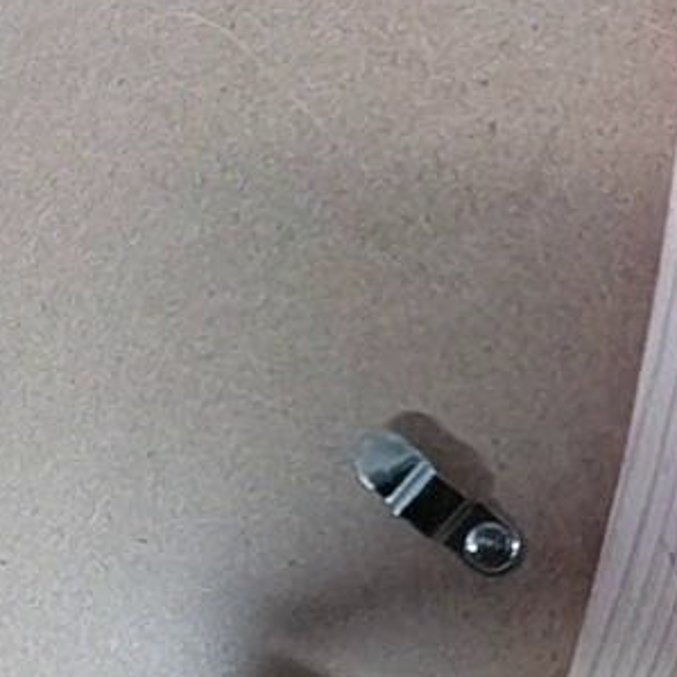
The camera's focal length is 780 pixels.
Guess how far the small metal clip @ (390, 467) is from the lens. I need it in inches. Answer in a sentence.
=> The z-distance from the camera to the small metal clip @ (390, 467) is 4.3 inches.
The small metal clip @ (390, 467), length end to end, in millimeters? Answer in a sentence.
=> The length of the small metal clip @ (390, 467) is about 27 millimeters.
